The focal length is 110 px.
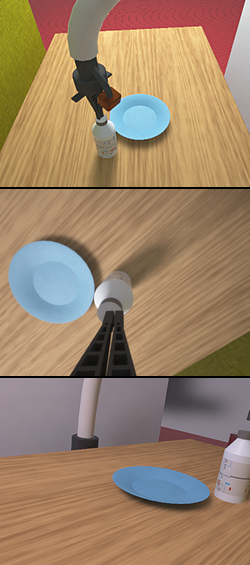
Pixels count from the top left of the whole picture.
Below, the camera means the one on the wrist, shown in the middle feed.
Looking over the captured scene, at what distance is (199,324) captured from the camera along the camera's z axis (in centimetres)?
28.5

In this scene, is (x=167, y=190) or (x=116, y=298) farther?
(x=167, y=190)

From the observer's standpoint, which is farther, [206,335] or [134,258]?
[206,335]

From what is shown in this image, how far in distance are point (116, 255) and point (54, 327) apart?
0.257m

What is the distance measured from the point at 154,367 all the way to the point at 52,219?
0.467m

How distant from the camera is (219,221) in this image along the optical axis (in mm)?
225

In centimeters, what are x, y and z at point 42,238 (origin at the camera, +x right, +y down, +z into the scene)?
(-18.1, -9.6, 23.9)

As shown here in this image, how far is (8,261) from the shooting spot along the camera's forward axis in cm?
25.3

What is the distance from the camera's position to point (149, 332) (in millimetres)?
294

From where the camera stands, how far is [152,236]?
0.234m

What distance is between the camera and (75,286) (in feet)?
0.855

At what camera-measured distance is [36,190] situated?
0.217 metres

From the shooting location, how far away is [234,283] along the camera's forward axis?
257 millimetres

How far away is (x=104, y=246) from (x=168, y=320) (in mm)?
244

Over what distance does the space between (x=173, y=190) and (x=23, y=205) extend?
12.03 inches

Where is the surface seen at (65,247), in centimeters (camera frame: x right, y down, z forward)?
(-12.3, -7.2, 22.5)

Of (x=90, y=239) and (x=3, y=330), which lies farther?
(x=3, y=330)
